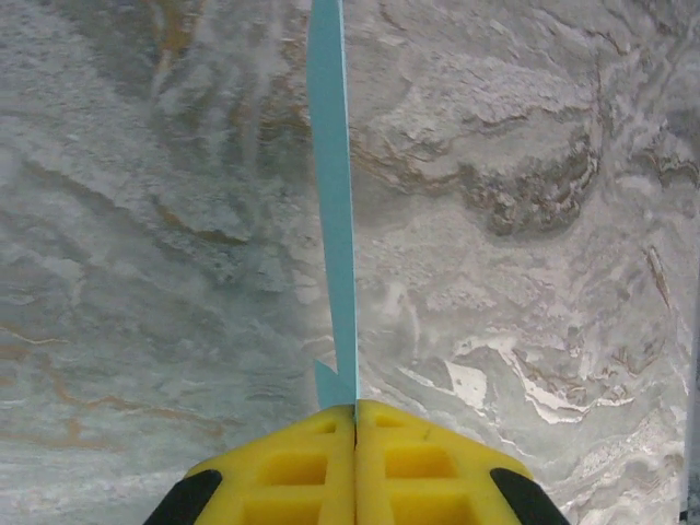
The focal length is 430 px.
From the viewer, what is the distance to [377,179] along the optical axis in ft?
0.677

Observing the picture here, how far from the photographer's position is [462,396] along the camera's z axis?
0.234 metres

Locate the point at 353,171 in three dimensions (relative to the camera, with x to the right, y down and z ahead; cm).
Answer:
(0.1, -4.3, 20.1)

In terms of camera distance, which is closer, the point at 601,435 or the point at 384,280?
the point at 384,280

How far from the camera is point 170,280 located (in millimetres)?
167

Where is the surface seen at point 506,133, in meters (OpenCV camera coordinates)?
(0.088, -0.073, 0.242)

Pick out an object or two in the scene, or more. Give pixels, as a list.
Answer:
- paper plane (331, 164)

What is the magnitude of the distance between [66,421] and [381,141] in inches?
6.85

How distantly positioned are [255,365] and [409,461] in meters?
0.123

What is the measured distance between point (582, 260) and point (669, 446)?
180 mm

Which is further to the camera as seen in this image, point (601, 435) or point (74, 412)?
point (601, 435)

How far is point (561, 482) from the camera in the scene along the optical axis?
27.3 centimetres

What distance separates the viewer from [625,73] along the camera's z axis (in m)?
0.287

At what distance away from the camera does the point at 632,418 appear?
0.997 feet

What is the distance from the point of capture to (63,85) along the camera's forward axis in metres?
0.150

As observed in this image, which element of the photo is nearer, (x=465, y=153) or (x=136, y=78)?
(x=136, y=78)

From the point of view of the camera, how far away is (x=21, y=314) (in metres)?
0.147

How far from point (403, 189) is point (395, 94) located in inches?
1.83
